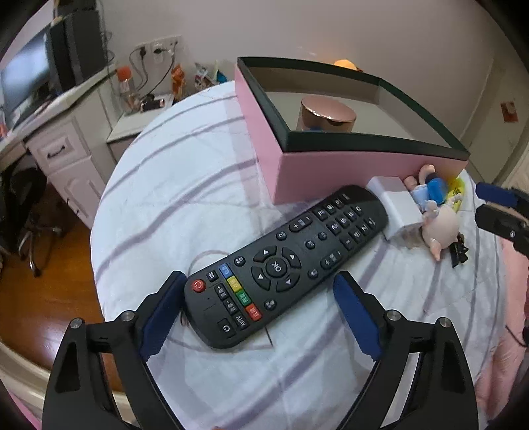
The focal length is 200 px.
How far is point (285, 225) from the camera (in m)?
0.12
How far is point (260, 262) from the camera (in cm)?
10.8
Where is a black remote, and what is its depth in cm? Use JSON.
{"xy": [284, 265], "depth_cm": 10.7}
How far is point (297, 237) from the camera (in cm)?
11.8
